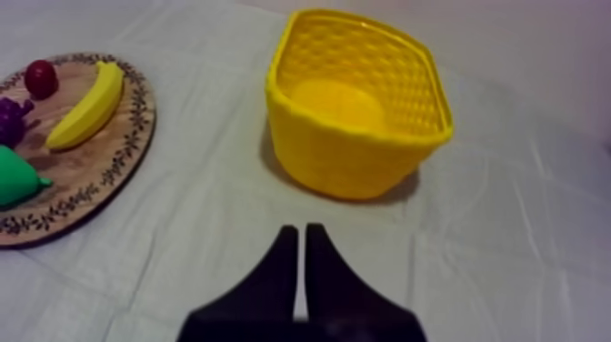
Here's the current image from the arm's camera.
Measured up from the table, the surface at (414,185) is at 0.0 inches.
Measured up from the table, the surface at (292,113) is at 4.1 inches.
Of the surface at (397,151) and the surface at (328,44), the surface at (397,151) is higher.
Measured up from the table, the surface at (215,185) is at 0.0 inches.
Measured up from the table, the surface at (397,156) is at 3.4 inches.
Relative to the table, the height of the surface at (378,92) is 0.6 inches.
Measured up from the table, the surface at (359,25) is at 3.8 inches.
